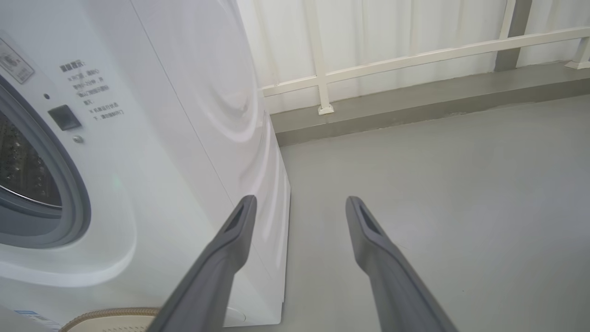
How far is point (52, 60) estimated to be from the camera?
0.160 meters

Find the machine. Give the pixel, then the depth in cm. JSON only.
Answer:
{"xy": [161, 138], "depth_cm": 20.0}

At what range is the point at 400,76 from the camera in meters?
1.132

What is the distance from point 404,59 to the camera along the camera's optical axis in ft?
3.200

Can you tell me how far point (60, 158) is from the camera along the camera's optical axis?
0.234m

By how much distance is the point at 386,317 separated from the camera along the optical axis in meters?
0.066

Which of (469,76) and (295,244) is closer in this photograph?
(295,244)

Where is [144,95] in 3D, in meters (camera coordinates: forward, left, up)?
(0.183, 0.123, 0.073)

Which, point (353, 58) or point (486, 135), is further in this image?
point (353, 58)

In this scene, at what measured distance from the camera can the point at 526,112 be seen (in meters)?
0.848

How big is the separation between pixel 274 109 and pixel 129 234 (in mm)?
1034

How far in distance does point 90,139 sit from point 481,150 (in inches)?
38.70

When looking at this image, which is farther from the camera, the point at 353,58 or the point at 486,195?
the point at 353,58

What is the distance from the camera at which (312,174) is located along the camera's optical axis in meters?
0.846

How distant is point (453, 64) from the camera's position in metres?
1.075

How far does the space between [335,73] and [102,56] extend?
3.313 feet

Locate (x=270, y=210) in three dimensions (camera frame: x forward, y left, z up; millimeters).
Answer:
(497, 52, -57)

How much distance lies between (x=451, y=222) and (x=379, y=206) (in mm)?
180

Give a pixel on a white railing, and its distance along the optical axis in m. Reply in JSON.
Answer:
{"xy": [415, 59], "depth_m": 0.973}
